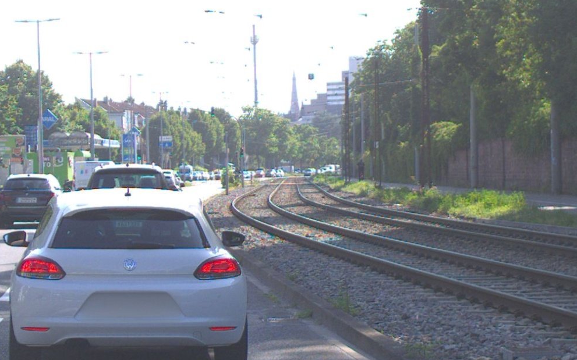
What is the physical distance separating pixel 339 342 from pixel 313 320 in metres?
2.33

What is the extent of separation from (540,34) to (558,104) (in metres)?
4.06

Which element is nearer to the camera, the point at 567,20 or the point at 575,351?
the point at 575,351

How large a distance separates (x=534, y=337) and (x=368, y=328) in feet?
6.33

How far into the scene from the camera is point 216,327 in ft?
45.6

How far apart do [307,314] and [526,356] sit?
6797 millimetres

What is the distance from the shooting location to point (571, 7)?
68.9 meters

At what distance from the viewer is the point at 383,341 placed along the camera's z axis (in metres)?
16.8

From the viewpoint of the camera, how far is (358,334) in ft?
59.0

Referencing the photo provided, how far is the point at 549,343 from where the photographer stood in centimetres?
1611

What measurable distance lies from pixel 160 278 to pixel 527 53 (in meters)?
63.3

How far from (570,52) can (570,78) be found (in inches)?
54.0

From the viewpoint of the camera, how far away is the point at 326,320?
2057 centimetres

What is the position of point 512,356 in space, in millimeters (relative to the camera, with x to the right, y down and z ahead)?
(1698, 1327, 15224)

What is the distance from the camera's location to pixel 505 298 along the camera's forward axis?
22498 millimetres

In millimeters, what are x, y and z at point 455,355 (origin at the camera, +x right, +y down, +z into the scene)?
(1317, 1377, 15821)

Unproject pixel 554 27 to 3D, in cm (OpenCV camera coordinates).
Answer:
(932, -533, 7073)

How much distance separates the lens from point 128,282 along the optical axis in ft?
45.5

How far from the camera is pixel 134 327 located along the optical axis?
13.6m
